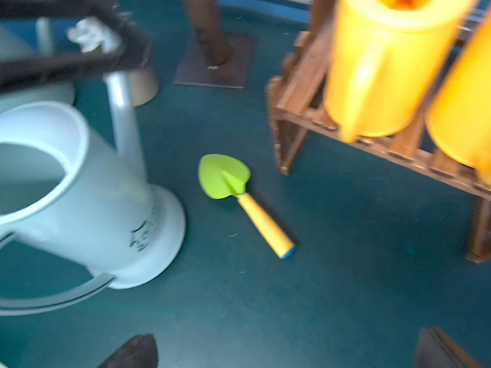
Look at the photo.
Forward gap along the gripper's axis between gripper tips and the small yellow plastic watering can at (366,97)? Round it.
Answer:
0.16 m
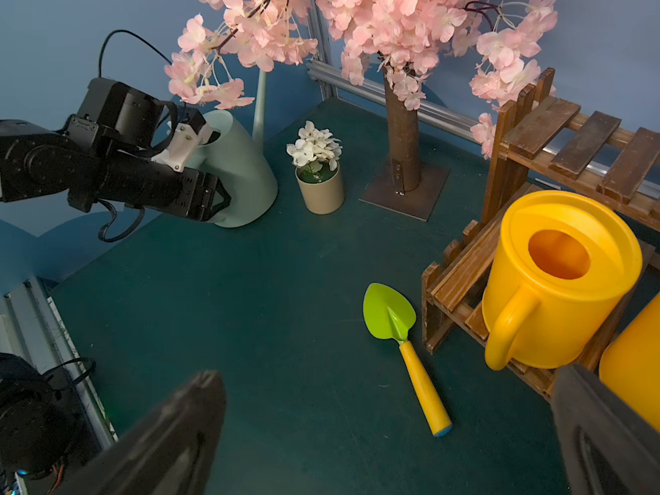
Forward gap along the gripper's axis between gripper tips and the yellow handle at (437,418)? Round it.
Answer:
0.19 m
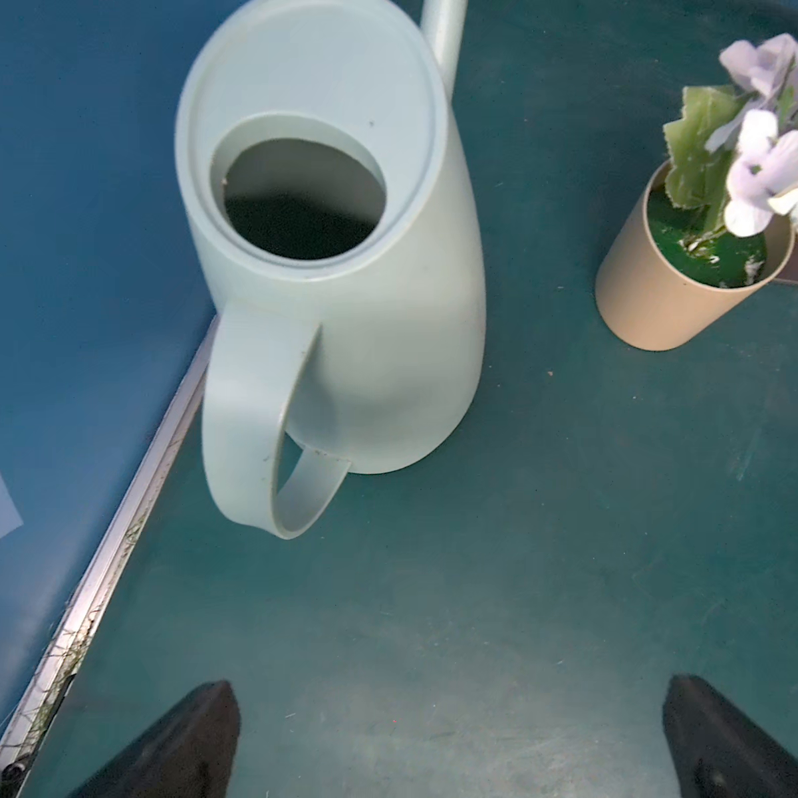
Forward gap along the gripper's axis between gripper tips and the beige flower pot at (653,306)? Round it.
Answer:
0.19 m
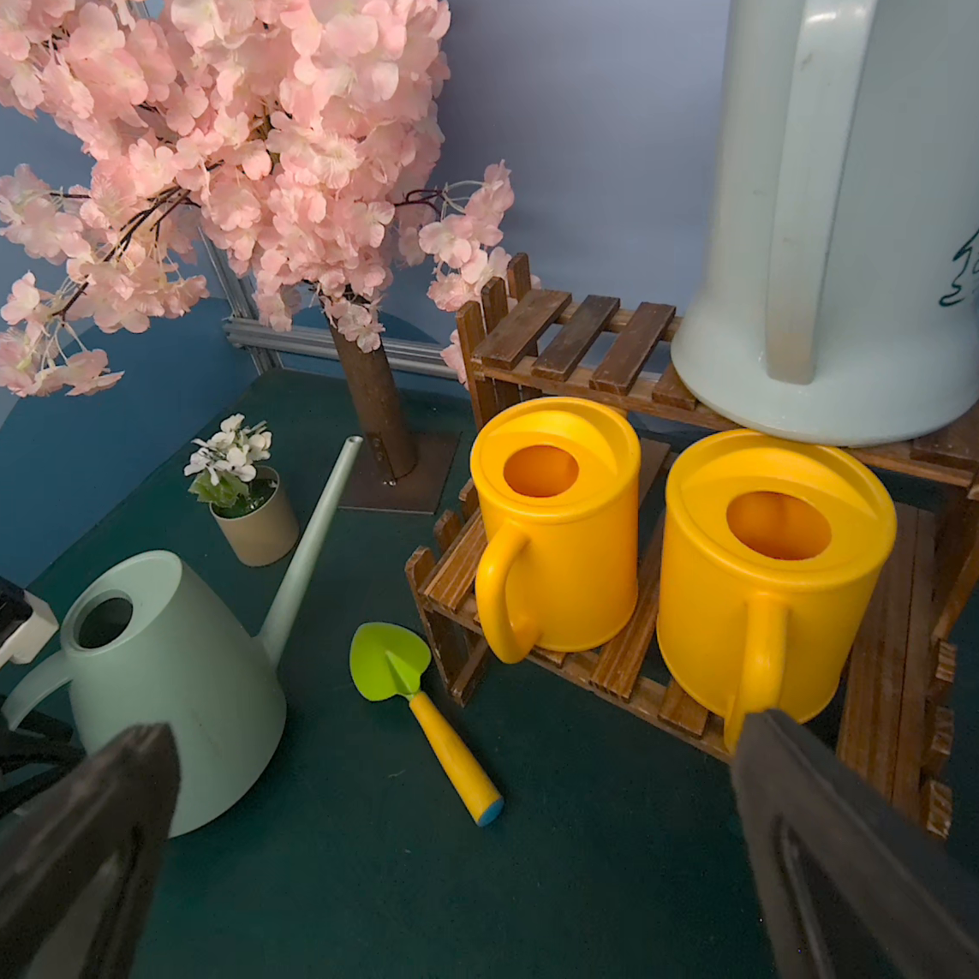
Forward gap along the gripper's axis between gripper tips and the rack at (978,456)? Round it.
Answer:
0.17 m
